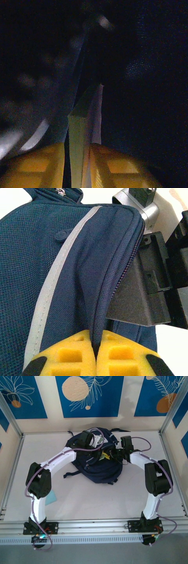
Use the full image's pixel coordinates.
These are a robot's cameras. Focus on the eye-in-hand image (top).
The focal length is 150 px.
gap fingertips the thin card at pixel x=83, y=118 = 1.2 inches
